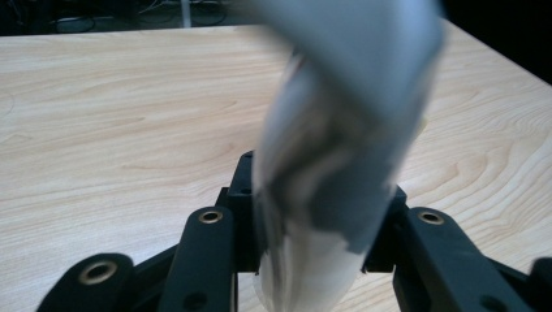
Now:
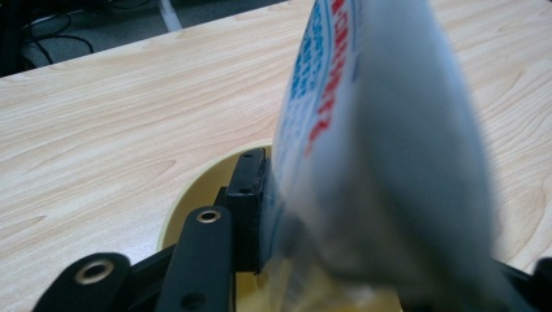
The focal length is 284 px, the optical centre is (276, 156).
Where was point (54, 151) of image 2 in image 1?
[146, 81]
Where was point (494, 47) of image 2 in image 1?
[461, 74]
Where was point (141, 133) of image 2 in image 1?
[210, 81]
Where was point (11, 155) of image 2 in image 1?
[115, 78]
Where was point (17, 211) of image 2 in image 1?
[123, 111]
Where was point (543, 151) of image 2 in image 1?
[488, 137]
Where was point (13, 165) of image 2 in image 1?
[118, 85]
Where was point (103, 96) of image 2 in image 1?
[181, 55]
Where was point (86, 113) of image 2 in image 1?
[169, 63]
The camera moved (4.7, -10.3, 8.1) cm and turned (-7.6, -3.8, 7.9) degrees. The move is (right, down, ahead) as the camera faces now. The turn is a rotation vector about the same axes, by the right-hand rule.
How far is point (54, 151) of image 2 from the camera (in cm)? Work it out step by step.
In image 1: (146, 81)
Lens distortion: small
Corrected for the turn = (146, 81) rotated by (7.6, 3.8, -7.9) degrees = (152, 60)
Parallax in x = 152 - 54 = 98 px
Pixels from centre = 152 - 276 = -124 px
Depth = (focal length * move right - pixels from centre * move ahead) / parallax = (284 * 4.7 - (-124) * 8.1) / 98 = (1334.8 - (-1004.4)) / 98 = 2339.2 / 98 = 23.9 cm
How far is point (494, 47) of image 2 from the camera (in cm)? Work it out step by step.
In image 1: (461, 74)
Lens distortion: small
Corrected for the turn = (461, 74) rotated by (7.6, 3.8, -7.9) degrees = (483, -3)
Parallax in y = -3 - 47 = -50 px
Pixels from centre = -3 - 156 = -159 px
Depth = (focal length * move down - pixels from centre * move ahead) / parallax = (284 * (-10.3) - (-159) * 8.1) / (-50) = (-2925.2 - (-1287.9)) / (-50) = -1637.3 / (-50) = 32.7 cm
